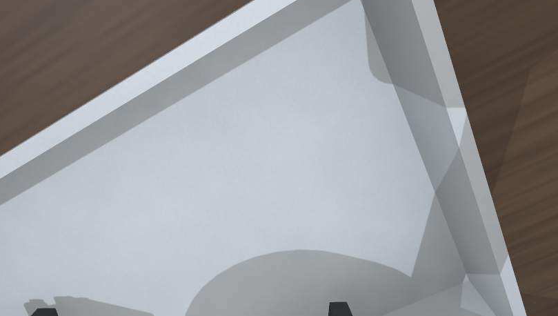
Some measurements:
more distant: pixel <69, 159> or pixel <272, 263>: Pixel <272, 263>
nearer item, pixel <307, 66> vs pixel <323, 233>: Pixel <307, 66>
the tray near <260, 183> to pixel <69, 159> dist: 57 mm
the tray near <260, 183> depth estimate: 106 mm
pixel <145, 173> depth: 102 mm
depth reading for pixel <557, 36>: 95 mm
